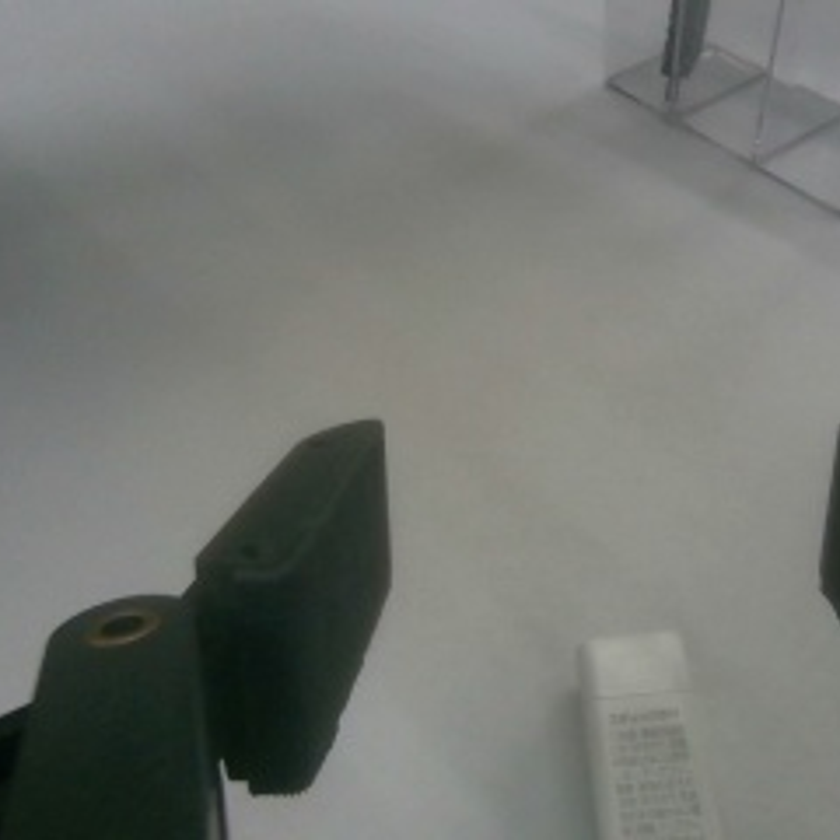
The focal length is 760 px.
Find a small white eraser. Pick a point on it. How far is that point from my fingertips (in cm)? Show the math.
Where the fingertips would meet: at (597, 479), depth ≈ 11.2 cm
Small white eraser: at (649, 736), depth ≈ 12.8 cm
Ahead = object depth - fingertip depth = 12.8 - 11.2 = 1.6 cm
Right of the fingertips ≈ 1.0 cm
Down from the fingertips ≈ 4.5 cm
Straight-line distance = √(ahead² + right² + down²) = √(1.6² + 1.0² + 4.5²) = 4.9 cm
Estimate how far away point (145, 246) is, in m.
0.254
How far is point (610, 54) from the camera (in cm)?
29.9
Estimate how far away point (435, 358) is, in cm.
21.7
